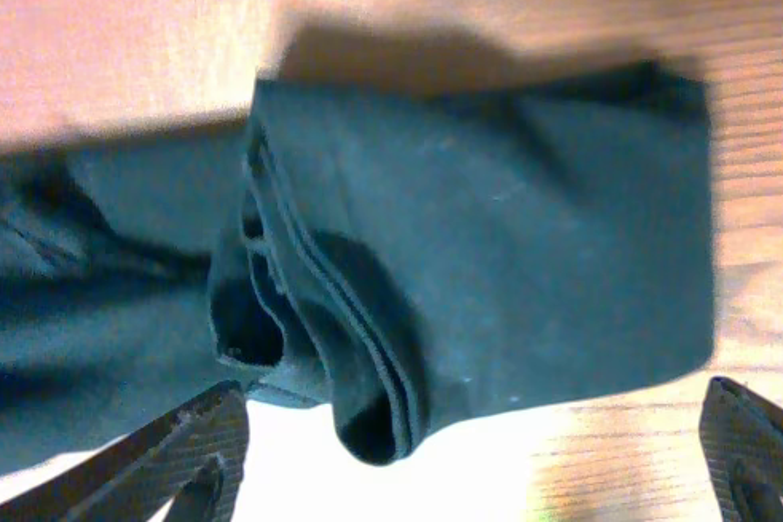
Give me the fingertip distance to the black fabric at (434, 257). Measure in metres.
0.090

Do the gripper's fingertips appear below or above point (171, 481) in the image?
above

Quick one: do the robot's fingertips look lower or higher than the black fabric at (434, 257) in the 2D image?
lower

